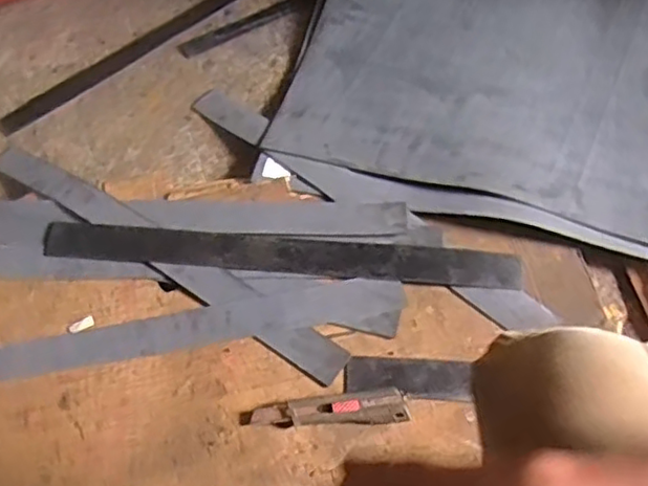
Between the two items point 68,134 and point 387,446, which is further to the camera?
point 68,134

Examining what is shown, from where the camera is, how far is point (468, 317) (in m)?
0.832

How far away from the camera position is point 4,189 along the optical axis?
0.965 m

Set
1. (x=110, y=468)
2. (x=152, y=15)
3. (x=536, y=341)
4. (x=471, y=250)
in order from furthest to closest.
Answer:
(x=152, y=15), (x=471, y=250), (x=110, y=468), (x=536, y=341)

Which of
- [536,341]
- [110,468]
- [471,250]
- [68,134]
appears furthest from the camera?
[68,134]

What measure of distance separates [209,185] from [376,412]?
1.278 ft

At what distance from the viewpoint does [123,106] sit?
3.394 feet

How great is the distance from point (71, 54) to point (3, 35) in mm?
122

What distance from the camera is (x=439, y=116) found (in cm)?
97.4

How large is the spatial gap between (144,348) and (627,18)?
87.4 centimetres

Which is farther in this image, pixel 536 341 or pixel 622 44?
pixel 622 44

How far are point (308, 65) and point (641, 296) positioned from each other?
58.2 cm

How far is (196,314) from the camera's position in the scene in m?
0.851

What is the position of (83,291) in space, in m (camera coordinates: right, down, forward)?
(-0.312, 0.063, 0.871)

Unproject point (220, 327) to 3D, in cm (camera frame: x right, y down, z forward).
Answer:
(-12.9, 10.6, 84.1)

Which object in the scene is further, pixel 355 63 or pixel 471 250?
pixel 355 63

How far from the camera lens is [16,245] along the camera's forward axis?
90.2cm

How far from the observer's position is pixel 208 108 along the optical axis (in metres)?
1.018

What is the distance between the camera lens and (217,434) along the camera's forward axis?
783mm

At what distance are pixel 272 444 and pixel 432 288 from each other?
0.273m

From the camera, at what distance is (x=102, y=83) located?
3.488ft

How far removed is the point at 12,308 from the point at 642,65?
95.0 centimetres

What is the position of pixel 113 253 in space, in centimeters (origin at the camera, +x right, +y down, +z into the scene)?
(-27.7, 1.4, 88.5)
